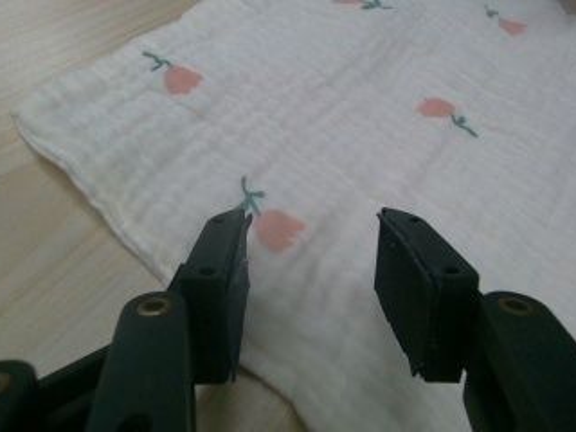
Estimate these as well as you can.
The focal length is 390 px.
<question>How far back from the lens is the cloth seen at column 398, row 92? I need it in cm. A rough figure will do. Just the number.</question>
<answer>18</answer>
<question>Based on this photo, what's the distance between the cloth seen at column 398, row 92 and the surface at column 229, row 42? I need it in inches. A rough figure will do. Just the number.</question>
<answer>3</answer>
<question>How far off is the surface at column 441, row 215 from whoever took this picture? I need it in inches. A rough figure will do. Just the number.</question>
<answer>6</answer>
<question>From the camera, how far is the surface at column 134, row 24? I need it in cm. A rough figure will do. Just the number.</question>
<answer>17</answer>
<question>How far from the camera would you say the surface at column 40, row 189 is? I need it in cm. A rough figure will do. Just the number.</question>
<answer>13</answer>
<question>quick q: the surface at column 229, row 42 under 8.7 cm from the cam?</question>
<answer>no</answer>
